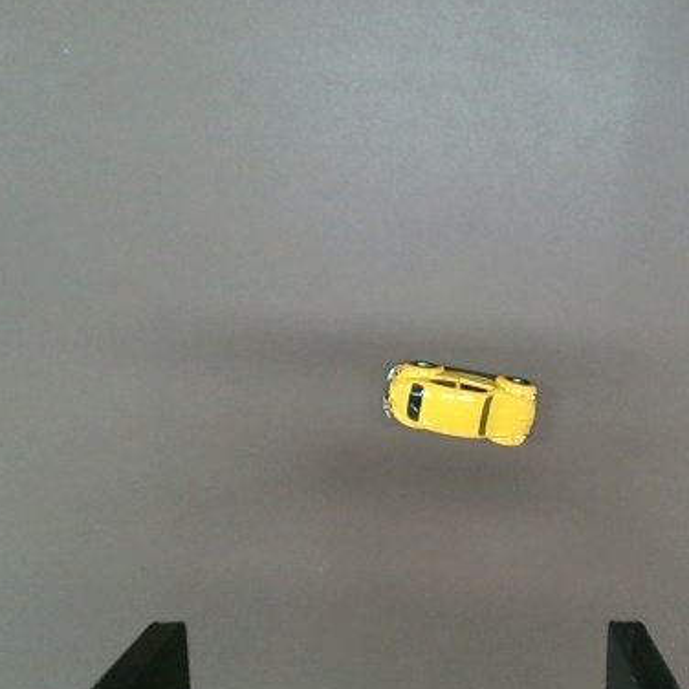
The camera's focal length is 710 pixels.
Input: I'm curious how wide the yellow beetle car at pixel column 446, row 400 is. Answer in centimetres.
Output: Around 4.5 centimetres, I'd say.
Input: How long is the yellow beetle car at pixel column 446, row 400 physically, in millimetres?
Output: About 106 millimetres.
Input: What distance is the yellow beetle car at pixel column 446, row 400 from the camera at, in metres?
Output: That's 0.487 metres.
